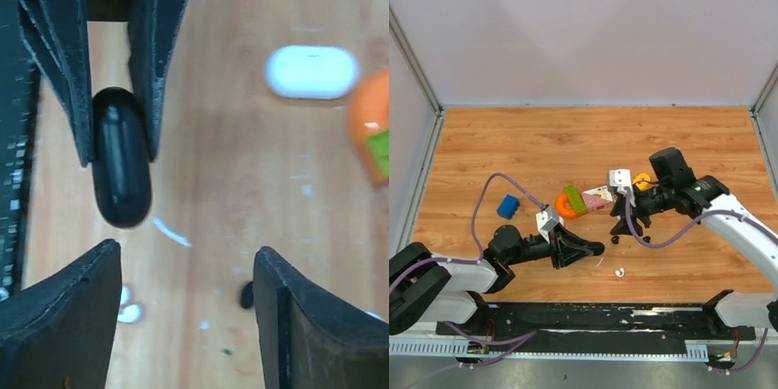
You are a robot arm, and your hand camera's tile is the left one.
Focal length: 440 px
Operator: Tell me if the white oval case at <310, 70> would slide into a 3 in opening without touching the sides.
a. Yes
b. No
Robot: a. Yes
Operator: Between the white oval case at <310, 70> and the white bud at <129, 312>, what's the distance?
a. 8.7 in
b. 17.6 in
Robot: a. 8.7 in
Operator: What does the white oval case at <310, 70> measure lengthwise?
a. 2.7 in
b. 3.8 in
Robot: a. 2.7 in
